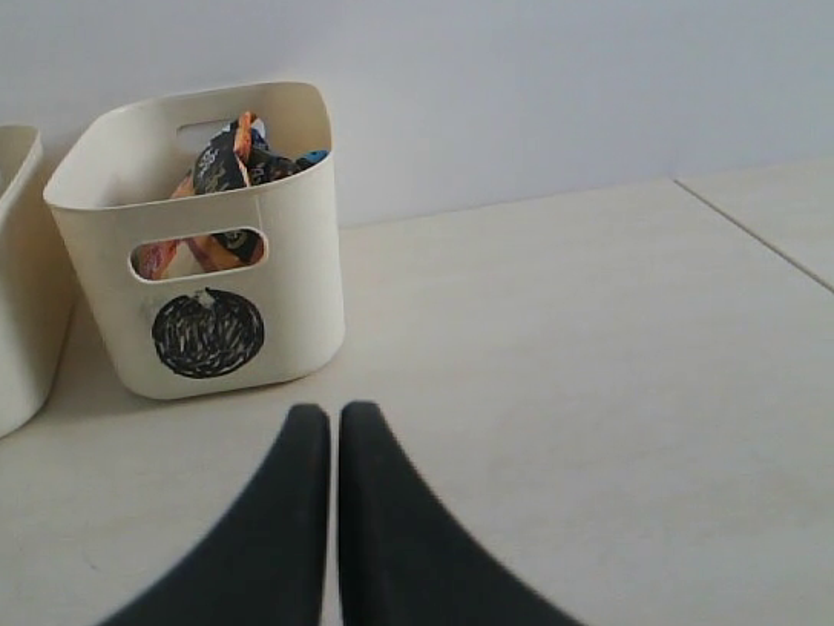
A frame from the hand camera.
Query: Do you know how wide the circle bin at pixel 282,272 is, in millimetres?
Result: 159 millimetres
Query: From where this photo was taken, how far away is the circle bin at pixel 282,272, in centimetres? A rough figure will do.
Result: 45 centimetres
